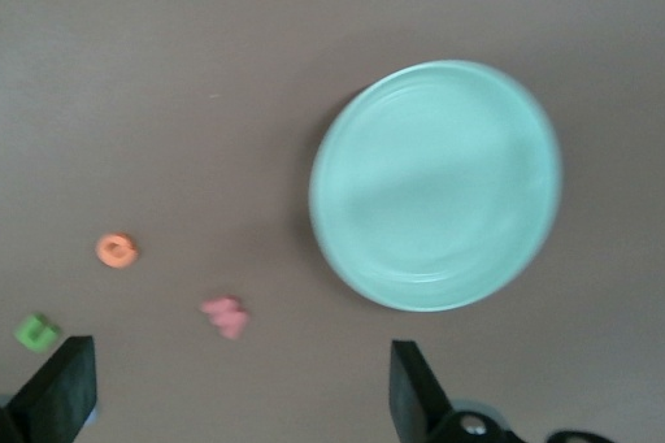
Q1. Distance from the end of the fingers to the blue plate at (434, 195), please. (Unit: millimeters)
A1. 287 millimeters in a straight line.

